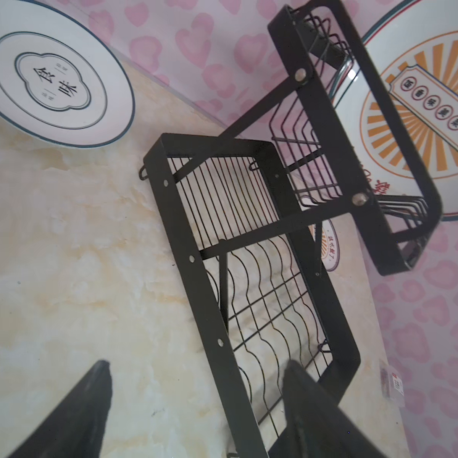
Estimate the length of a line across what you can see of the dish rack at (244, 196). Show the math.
True size ~ 25.0 cm
Edge pixels: (177, 265), (433, 184)
Size in pixels = sqrt((433 - 177)**2 + (265 - 184)**2) = 269 px
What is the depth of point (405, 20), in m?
0.24
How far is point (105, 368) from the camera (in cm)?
9.1
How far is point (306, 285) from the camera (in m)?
0.50
